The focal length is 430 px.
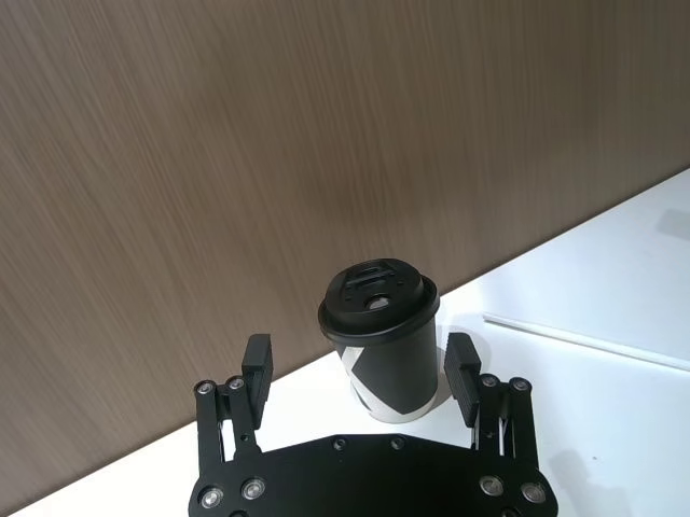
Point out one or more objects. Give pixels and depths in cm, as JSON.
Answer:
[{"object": "black lidded cup", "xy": [388, 355], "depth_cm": 28.7}]

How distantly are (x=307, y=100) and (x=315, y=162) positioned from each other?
51 millimetres

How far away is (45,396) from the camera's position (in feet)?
1.096

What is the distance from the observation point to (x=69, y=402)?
0.343 metres

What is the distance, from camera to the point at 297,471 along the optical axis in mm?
121

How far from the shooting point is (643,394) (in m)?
0.296

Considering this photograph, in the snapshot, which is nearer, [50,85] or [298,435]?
[50,85]

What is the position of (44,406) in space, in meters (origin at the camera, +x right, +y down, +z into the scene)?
(-0.239, 0.117, 0.336)

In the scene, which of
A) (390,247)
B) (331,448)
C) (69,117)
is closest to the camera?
(331,448)

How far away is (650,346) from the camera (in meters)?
0.333

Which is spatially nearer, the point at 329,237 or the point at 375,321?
the point at 375,321

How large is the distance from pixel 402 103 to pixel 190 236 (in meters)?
0.221

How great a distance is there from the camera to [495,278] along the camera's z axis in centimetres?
47.2

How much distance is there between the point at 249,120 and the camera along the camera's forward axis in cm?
33.6

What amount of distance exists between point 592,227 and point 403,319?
1.189 feet

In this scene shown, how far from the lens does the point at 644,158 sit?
0.552m

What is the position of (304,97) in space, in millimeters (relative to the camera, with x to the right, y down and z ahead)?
(-32, -135, 349)

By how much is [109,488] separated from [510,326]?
37.6 centimetres
